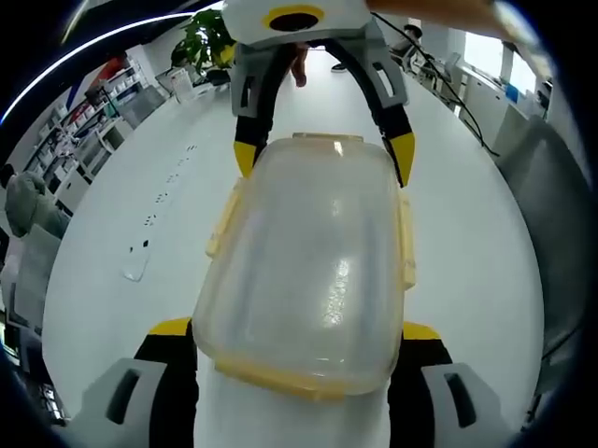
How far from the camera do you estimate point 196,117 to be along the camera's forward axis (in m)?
0.425

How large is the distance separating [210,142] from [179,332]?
0.342 m

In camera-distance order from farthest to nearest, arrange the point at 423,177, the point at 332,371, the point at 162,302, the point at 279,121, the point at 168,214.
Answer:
the point at 279,121 → the point at 168,214 → the point at 423,177 → the point at 162,302 → the point at 332,371

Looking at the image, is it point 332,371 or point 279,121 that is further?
point 279,121

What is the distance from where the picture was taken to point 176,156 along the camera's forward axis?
0.323m

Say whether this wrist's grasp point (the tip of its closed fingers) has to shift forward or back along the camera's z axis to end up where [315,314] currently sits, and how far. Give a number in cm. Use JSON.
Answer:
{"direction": "back", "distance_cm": 3.4}

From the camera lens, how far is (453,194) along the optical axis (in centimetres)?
19.3

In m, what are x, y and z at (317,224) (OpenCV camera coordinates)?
(0.013, -0.004, 0.115)

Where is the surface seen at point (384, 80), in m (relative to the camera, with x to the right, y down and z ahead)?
(0.276, -0.467, 0.431)

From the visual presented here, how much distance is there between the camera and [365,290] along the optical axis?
0.093 metres

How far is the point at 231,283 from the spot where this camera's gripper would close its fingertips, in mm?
45

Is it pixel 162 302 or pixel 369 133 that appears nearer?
pixel 162 302

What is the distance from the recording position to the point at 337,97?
360mm

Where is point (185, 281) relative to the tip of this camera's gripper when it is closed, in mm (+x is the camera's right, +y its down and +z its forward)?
(-114, 3, 58)

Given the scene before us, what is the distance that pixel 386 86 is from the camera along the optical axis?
1.316 feet

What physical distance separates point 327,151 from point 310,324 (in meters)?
0.122

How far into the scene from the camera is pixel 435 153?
23.5 centimetres

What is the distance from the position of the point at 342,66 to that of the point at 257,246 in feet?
2.380

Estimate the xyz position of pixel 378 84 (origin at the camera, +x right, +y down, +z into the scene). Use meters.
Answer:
(0.056, -0.099, 0.097)

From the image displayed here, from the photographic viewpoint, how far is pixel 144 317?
6.43 inches

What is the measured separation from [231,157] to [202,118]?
0.262m

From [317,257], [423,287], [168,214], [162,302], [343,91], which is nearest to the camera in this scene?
[317,257]

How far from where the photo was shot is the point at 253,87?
0.114 metres

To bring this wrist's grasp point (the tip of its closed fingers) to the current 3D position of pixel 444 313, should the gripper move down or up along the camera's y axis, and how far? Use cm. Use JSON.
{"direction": "down", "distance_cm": 2.4}

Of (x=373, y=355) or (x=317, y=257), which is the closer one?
(x=373, y=355)

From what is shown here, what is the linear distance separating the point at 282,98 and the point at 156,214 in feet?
1.207

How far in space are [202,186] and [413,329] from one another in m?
0.286
